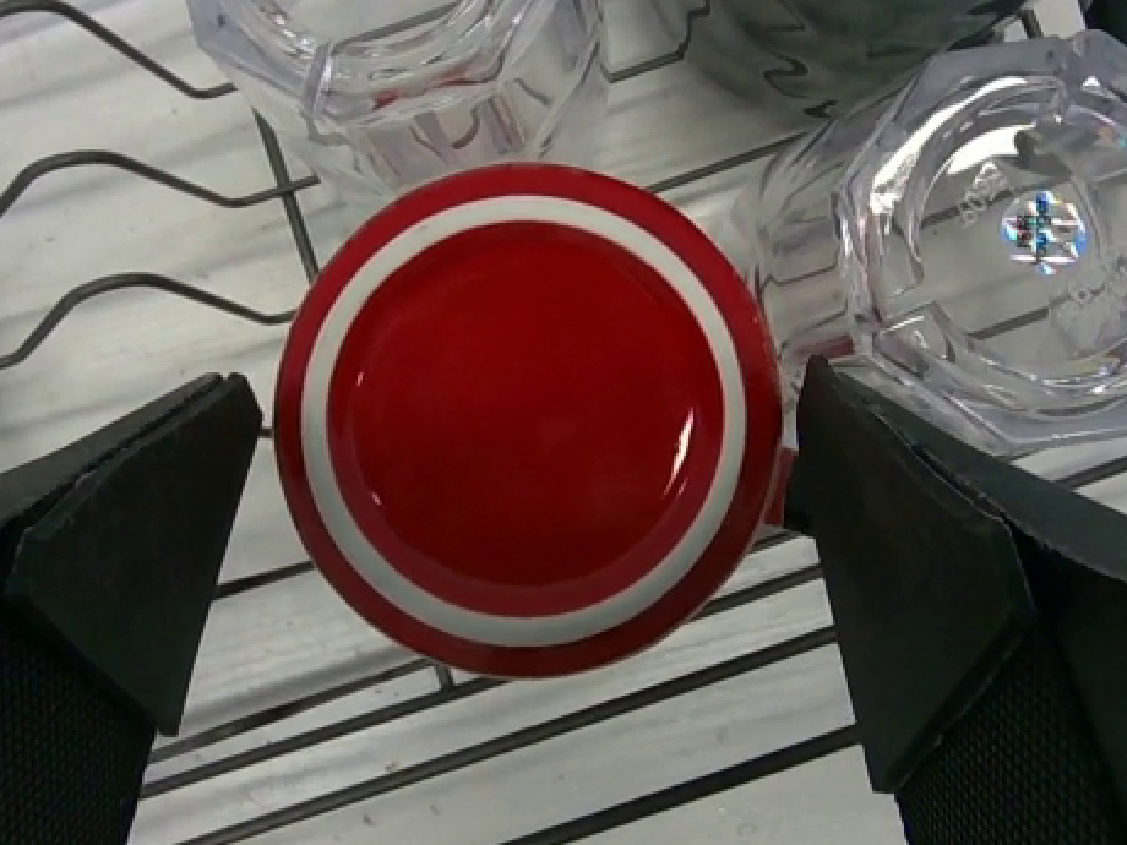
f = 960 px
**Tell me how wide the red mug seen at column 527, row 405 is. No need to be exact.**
The red mug seen at column 527, row 405: about 8 cm.

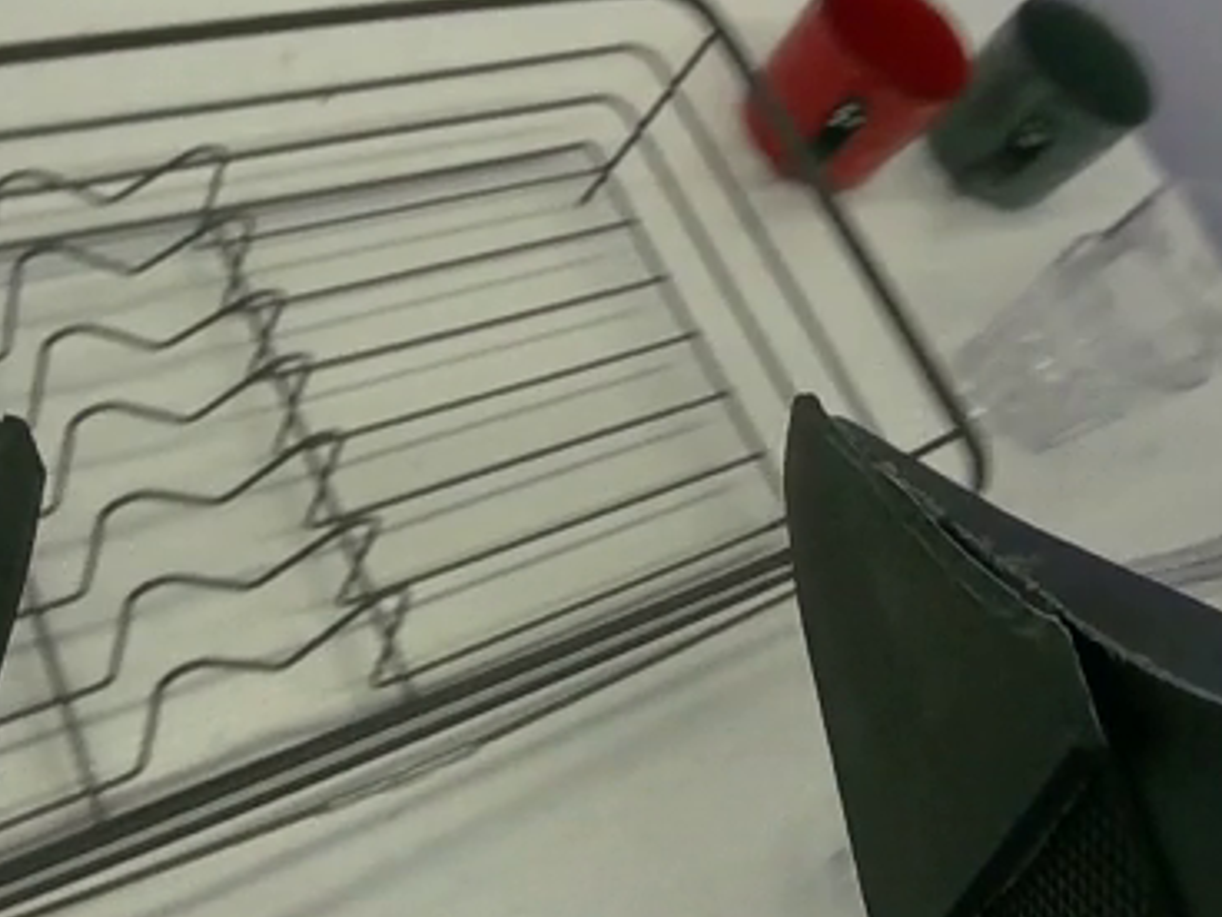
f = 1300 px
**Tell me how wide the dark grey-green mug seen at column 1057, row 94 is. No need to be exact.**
The dark grey-green mug seen at column 1057, row 94: about 8 cm.

